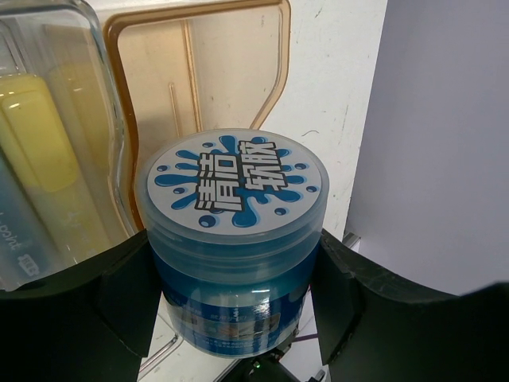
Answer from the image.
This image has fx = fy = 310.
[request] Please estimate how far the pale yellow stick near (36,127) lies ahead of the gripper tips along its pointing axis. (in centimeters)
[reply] 1.2 centimeters more.
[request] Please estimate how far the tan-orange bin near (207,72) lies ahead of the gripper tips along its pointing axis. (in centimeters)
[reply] 9.3 centimeters more.
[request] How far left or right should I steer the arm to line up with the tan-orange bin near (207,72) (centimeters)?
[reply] Probably 2.0 centimeters left.
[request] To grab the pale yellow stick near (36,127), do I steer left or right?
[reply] Left, no doubt.
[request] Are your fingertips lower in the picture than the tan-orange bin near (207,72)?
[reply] Yes.
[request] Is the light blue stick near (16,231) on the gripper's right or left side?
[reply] Left.
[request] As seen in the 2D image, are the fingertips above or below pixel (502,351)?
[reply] In the 2D image, the fingertips are above pixel (502,351).
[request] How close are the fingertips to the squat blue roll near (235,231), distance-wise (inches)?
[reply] Distance is 2.5 inches.
